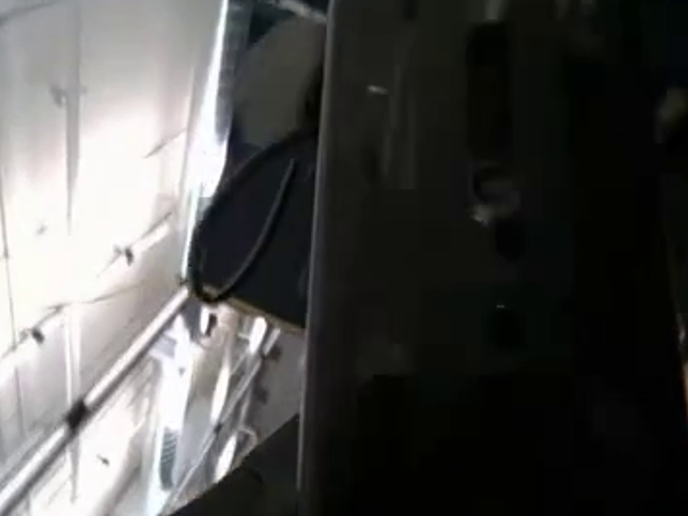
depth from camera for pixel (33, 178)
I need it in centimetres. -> 297.4
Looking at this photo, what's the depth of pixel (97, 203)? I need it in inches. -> 135.1
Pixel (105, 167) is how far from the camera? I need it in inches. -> 133.3
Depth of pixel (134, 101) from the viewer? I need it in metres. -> 3.383
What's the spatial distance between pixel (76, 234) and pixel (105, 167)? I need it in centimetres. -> 38.3
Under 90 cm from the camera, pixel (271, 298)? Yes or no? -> no
